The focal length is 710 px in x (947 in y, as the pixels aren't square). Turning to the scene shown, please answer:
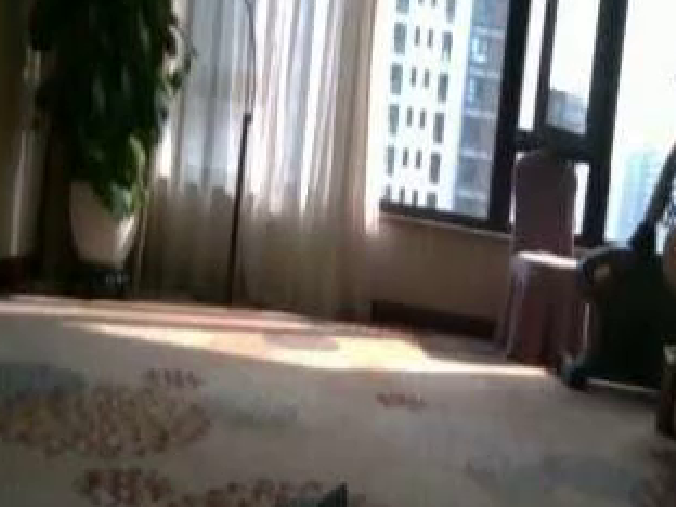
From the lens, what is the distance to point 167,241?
425.6 cm

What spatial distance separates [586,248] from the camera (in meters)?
4.121

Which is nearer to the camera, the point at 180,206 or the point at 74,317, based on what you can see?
the point at 74,317

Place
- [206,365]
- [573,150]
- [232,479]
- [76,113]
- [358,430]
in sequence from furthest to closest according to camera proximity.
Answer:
[573,150], [76,113], [206,365], [358,430], [232,479]

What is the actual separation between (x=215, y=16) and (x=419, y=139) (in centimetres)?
126.4

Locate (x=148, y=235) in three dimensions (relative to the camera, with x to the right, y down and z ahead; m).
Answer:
(-1.039, -0.076, 4.268)

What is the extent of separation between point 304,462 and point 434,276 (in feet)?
7.517

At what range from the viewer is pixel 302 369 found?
112.41 inches

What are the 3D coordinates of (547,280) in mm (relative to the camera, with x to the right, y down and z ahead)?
(1077, 103, 3517)

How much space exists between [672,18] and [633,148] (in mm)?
645

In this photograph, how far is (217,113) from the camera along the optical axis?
4222 mm

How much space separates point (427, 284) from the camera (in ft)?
13.470

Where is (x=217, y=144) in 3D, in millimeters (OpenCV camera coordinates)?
(-657, -466, 4228)

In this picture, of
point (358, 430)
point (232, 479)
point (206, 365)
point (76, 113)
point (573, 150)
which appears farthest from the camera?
point (573, 150)

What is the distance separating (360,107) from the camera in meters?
4.067

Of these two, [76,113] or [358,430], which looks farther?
[76,113]

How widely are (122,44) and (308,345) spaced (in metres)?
1.369

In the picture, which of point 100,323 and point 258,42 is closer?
point 100,323

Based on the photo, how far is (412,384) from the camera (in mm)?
2849

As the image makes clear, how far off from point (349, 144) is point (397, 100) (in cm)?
42.5

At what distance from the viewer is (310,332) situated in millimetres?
3547

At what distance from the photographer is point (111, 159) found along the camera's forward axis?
3475mm

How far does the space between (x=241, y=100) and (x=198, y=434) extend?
2.379 m
